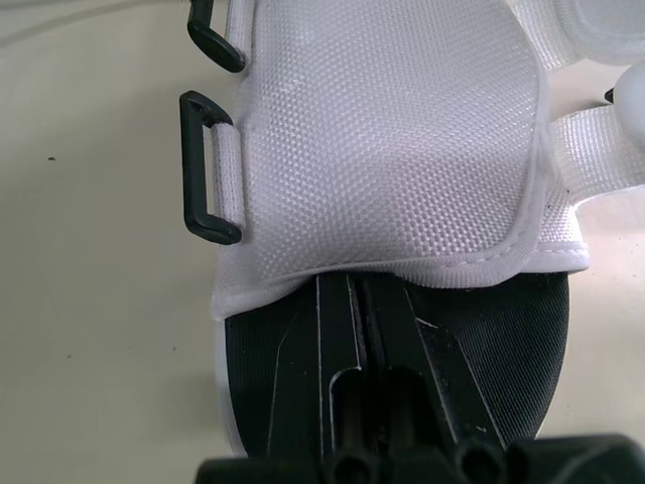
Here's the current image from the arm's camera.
Prompt: Please tell me the depth of pixel (290,263) as seen from the camera. In centimetres, please. No need to be exact.
Response: about 8 centimeters

Prompt: Pixel (238,243) — depth, in centimetres? No need to be exact.
Response: about 9 centimeters

Prompt: Depth reading at pixel (578,251), in centimetres? No need to be exact.
Response: about 9 centimeters

Prompt: Estimate, in the real 3D scene, the distance from pixel (578,251) to pixel (462,370). In centimetres, please. No need to be exact.
Response: about 6 centimeters

Prompt: Is pixel (462,370) further away from the camera than pixel (266,26)? Reply YES or NO.
Response: NO

Prompt: Depth reading at pixel (249,399), in centimetres? No need to be exact.
Response: about 9 centimeters

Prompt: Looking at this photo, what's the depth of pixel (340,242), in centimetres? No need to be exact.
Response: about 8 centimeters

